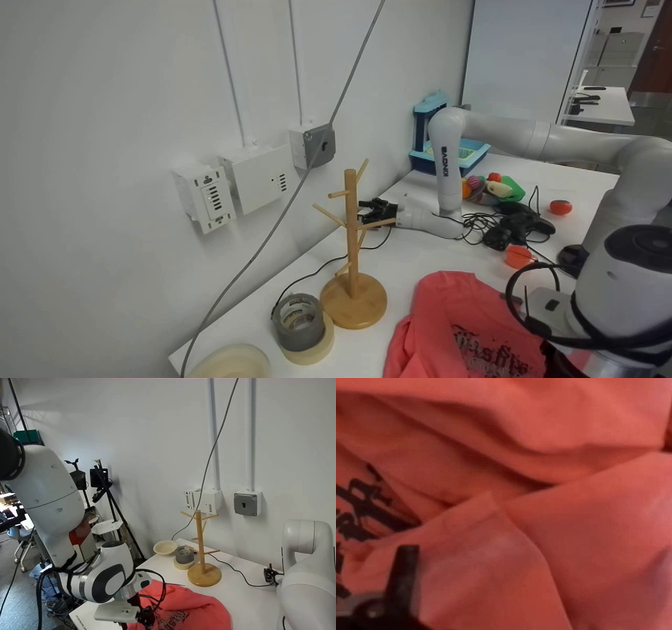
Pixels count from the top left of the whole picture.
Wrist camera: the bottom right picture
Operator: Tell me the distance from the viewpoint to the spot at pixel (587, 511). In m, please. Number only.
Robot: 0.162
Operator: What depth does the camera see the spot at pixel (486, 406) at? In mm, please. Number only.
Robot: 155
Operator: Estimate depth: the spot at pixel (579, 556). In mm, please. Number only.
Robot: 168
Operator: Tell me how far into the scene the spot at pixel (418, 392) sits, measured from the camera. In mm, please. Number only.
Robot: 152
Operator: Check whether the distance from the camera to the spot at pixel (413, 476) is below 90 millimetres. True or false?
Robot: False
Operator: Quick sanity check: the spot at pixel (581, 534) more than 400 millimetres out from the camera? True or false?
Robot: False
